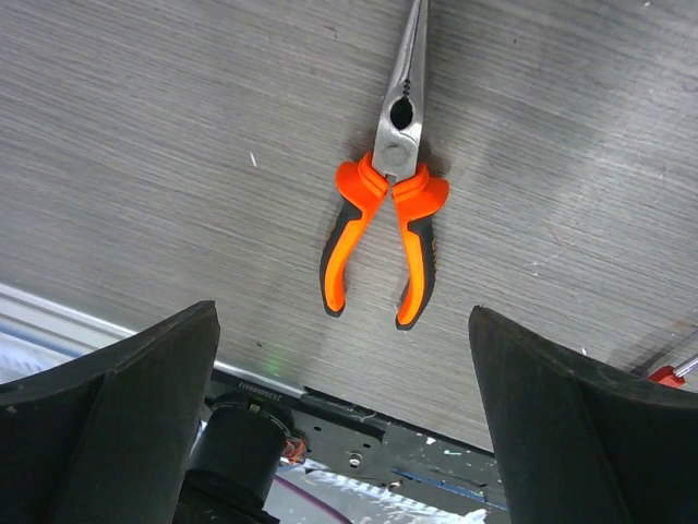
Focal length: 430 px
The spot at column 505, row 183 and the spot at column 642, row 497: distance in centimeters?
13.6
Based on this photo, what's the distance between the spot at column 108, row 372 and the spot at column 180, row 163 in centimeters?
15.0
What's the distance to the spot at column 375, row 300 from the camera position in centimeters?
24.1
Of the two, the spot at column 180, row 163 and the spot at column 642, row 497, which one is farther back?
spot at column 180, row 163
